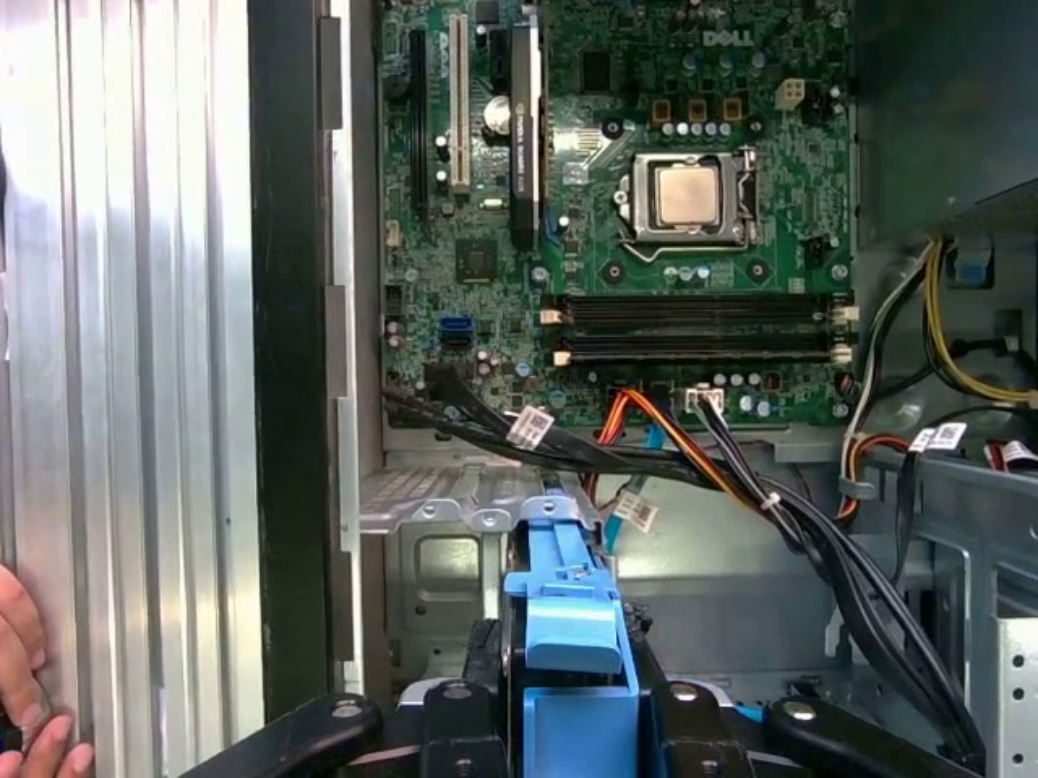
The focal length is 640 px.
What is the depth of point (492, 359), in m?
0.325
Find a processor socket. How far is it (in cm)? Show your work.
Location: (683, 201)
Opposite edges: (615, 199), (756, 199)
Size in the image = 756 - 615 = 141 px
Real size ≈ 7.3 cm
Depth = focal length · real size / size in the image = 640 · 7.3 / 141 = 33.1 cm
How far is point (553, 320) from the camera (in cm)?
31.3
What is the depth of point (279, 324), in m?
0.175
